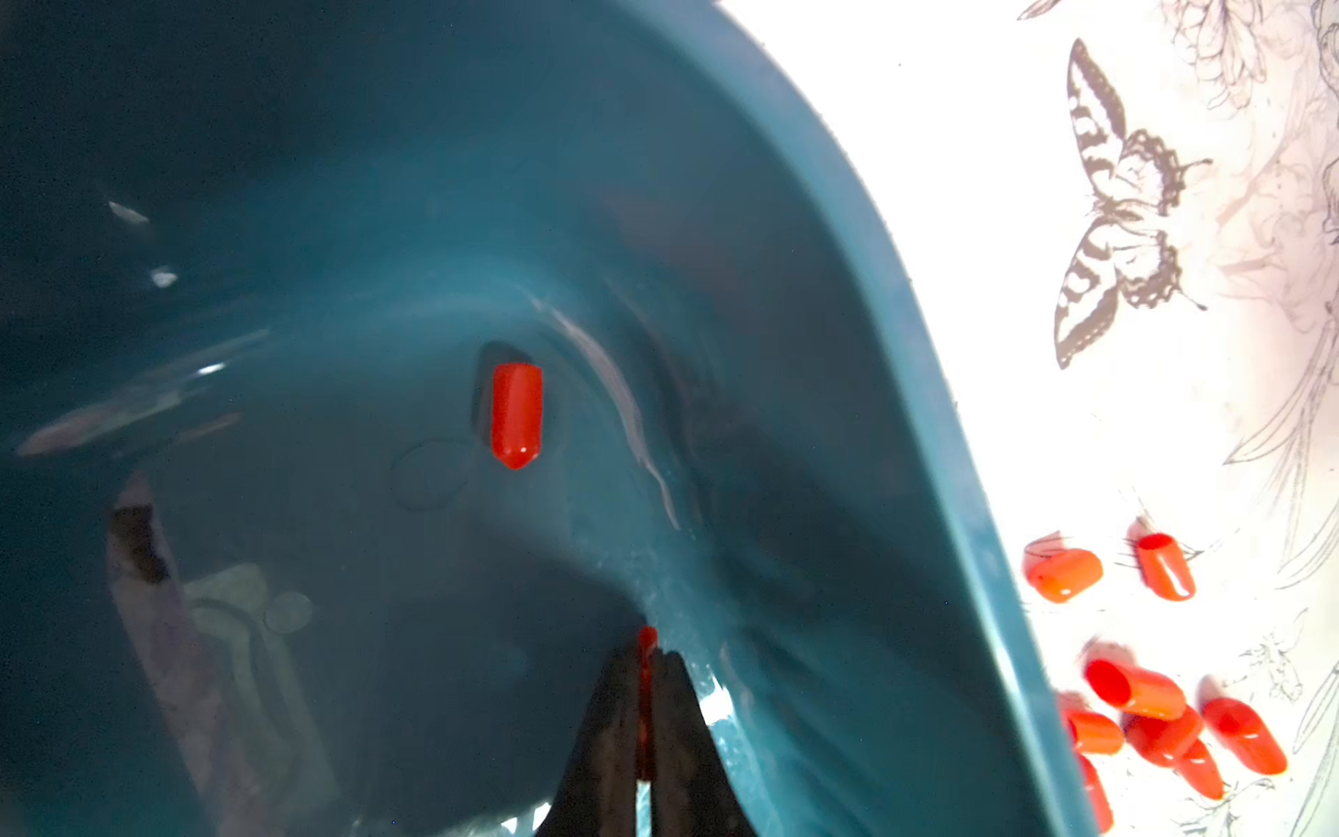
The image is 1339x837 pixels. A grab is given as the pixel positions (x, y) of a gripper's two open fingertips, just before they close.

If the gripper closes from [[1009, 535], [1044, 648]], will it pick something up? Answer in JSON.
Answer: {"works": false, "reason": "slips"}

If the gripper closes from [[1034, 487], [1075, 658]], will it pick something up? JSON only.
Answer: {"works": true}

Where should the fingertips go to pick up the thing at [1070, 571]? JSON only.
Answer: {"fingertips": [[1039, 516], [1071, 627]]}

